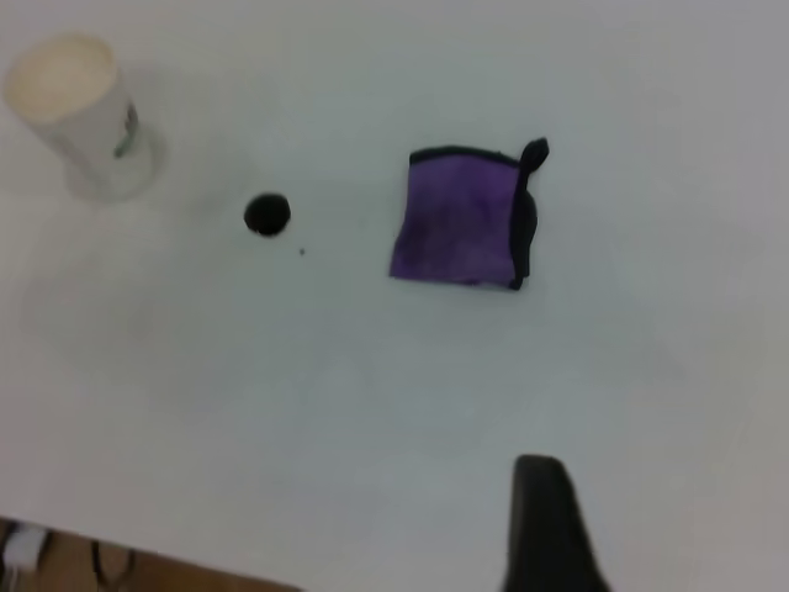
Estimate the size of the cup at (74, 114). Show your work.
Real size ≈ 12.7 cm
Endpoints: (44, 40), (108, 197)
Size in the image = √((108 - 44)² + (197 - 40)²) = 170 px
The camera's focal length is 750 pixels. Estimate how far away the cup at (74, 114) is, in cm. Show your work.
Depth = focal length × real size / size in the image = 750 × 12.7 / 170 = 56.0 cm
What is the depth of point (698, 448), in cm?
50.5
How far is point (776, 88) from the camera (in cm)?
63.8
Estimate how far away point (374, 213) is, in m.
0.608
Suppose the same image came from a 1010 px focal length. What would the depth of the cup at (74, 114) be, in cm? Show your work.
Depth = focal length × real size / size in the image = 1010 × 12.7 / 170 = 75.5 cm
